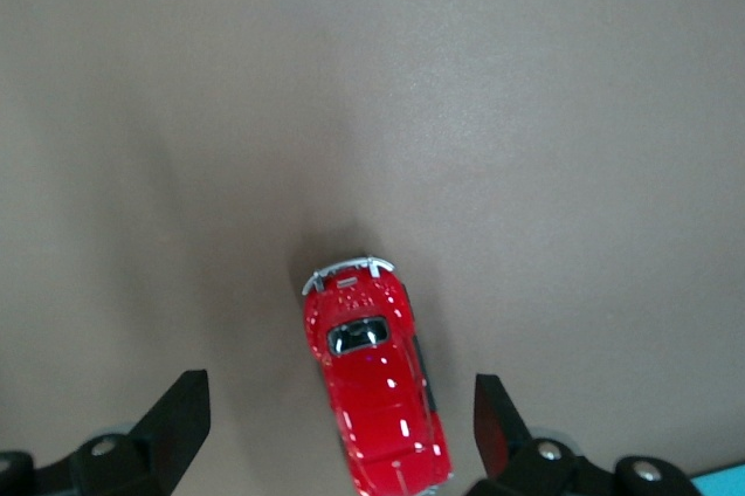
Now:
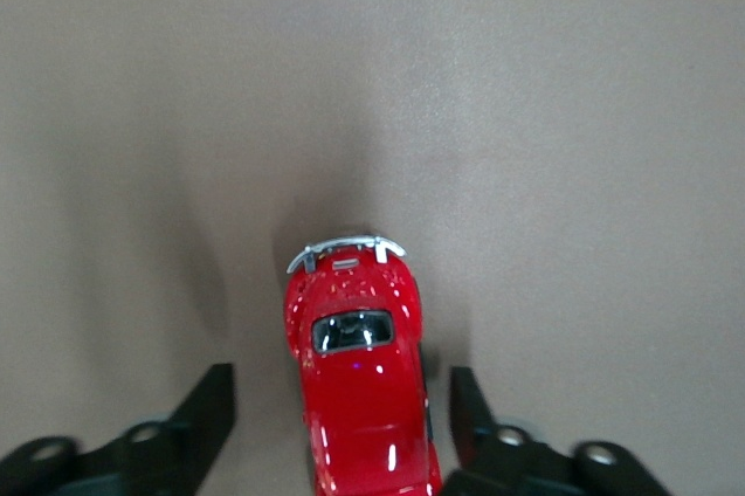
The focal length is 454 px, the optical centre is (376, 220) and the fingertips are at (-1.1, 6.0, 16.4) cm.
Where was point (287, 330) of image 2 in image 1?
[307, 338]
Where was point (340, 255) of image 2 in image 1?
[342, 275]
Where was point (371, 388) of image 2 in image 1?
[379, 376]
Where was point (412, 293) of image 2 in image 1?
[402, 298]
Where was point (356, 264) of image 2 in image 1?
[355, 282]
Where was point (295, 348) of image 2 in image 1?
[316, 351]
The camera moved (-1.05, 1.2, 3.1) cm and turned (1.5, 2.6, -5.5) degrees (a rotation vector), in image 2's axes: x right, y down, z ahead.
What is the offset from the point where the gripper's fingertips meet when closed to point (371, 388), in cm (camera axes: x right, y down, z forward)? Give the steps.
In image 1: (379, 376)
Lens distortion: small
Without the rotation = (379, 376) rotated by (-1.5, -2.6, 5.5) degrees = (343, 388)
Disparity in x = 343 - 371 = -28 px
Pixels from centre = 343 - 376 = -33 px
Depth = (focal length · move right - pixels from centre · move ahead) / disparity = (454 · (-1.05) - (-33) · 3.1) / (-28) = (-476.7 - (-102.3)) / (-28) = -374.4 / (-28) = 13.4 cm
Right of the camera = (x - centre x) · depth / focal length = (371 - 376) · 13.4 / 454 = -0.1 cm
Down from the camera = (y - centre y) · depth / focal length = (388 - 220) · 13.4 / 454 = 5.0 cm
From the fingertips = (right, down, depth) - fingertips = (-0.1, 5.0, 13.4) - (-1.1, 6.0, 16.4) = (1.0, -1.0, -3.0) cm
Is that point where the fingertips would close? maybe
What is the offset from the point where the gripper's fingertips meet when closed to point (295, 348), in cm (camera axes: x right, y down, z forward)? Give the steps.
In image 1: (316, 351)
Lens distortion: small, but the parallax is too slight for a reliable depth
Depth by eye ≈ 14.6 cm
Right of the camera = (x - centre x) · depth / focal length = (295 - 376) · 14.6 / 454 = -2.6 cm
Down from the camera = (y - centre y) · depth / focal length = (348 - 220) · 14.6 / 454 = 4.1 cm
From the fingertips = (right, down, depth) - fingertips = (-2.6, 4.1, 14.6) - (-1.1, 6.0, 16.4) = (-1.5, -1.9, -1.8) cm
Is that point where the fingertips would close? no
